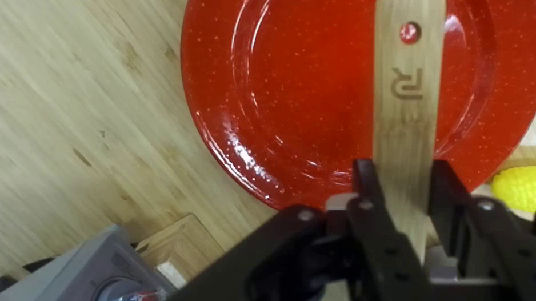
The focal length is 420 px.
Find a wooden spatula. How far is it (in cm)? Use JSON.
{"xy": [411, 2], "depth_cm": 14.1}
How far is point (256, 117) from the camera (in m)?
0.327
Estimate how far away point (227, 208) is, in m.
0.368
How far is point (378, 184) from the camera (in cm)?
14.4
